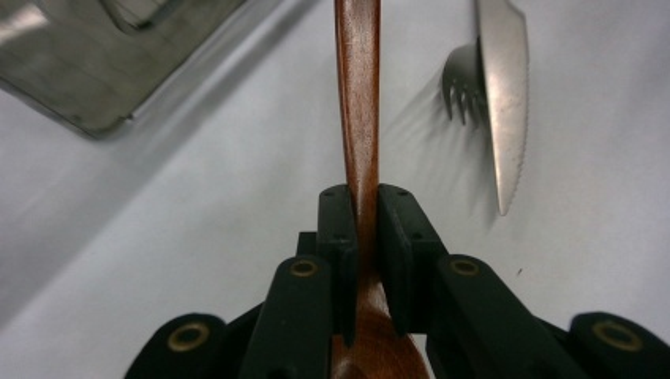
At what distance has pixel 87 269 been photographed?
12.1 cm

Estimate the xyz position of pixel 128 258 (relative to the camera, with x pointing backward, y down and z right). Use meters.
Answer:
(-0.124, 0.025, -0.075)

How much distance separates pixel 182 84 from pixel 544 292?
176 mm

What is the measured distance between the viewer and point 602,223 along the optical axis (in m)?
0.16

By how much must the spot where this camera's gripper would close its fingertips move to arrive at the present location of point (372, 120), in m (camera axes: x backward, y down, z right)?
(0.020, -0.026, 0.000)

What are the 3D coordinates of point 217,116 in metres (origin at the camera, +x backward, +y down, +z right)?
(-0.139, -0.030, -0.048)

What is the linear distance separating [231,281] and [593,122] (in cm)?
18.5

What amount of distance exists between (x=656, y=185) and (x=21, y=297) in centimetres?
27.3

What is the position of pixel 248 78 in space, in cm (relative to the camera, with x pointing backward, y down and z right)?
(-14.5, -4.7, -3.6)

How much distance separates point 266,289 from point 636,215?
6.88 inches

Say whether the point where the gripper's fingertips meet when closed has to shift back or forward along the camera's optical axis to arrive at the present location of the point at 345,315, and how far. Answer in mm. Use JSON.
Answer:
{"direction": "back", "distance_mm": 40}

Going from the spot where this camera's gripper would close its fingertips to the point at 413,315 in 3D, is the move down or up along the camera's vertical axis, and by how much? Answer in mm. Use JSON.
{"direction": "down", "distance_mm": 19}

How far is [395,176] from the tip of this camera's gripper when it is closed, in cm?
3.9

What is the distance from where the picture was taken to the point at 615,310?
15.1 cm

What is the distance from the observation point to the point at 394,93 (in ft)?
0.51

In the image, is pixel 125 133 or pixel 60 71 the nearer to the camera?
pixel 60 71

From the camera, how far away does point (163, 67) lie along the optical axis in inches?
5.09

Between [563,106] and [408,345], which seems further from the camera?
[563,106]

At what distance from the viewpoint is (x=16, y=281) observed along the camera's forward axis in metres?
0.12

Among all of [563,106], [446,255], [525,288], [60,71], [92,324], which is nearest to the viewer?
[446,255]

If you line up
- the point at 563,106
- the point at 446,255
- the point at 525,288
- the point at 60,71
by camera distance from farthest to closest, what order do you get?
the point at 563,106, the point at 525,288, the point at 60,71, the point at 446,255

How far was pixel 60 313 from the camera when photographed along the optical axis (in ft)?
0.39

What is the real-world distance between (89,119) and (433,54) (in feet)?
0.47

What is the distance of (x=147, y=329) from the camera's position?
0.397 ft

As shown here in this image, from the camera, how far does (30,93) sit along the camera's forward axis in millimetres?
95

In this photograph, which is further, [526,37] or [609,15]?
[609,15]

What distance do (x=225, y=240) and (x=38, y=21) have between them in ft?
0.27
